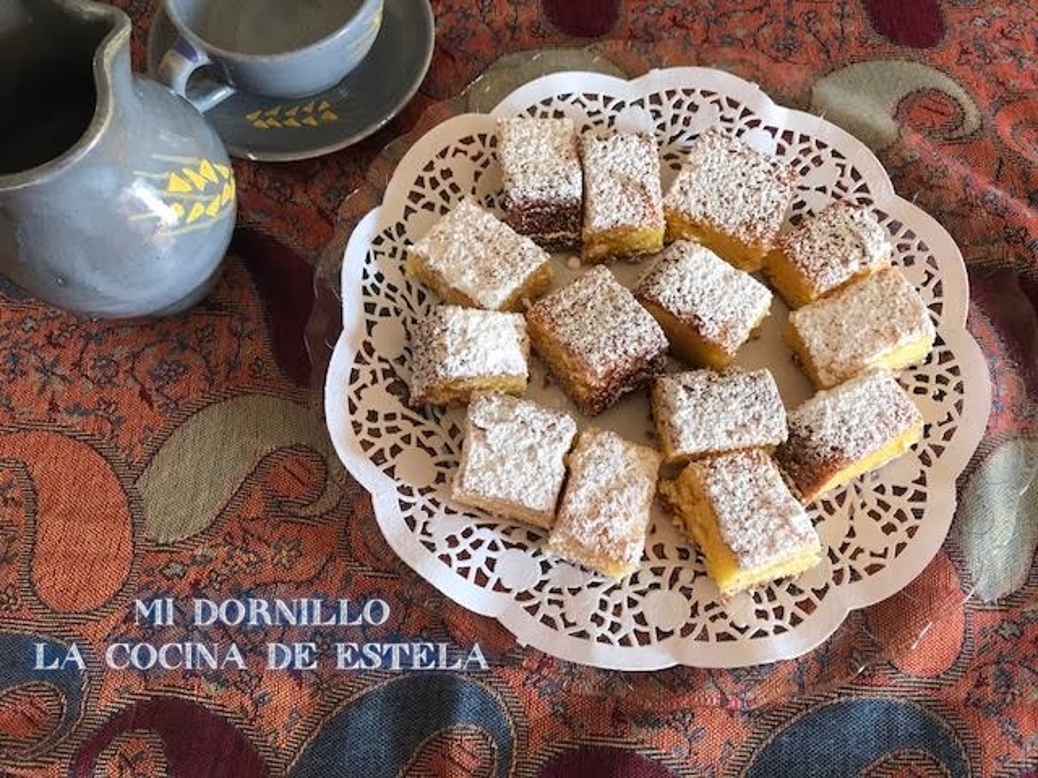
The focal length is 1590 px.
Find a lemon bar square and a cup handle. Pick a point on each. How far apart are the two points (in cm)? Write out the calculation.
Lemon bar square: at (605, 504), depth: about 67.6 cm
Cup handle: at (184, 72), depth: about 69.2 cm
Difference in the image plane: about 26.1 cm
Depth difference = 69.2 - 67.6 = 1.6 cm
Total distance = sqrt(difference in the image plane^2 + depth difference^2) = sqrt(26.1^2 + 1.6^2) = 26.1 cm
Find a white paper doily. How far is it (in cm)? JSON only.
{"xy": [672, 569], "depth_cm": 68.9}
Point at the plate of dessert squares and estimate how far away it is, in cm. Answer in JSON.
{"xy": [657, 370], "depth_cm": 71.6}
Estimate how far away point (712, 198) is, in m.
0.73
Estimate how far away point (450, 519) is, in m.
0.69
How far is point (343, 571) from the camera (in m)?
0.70
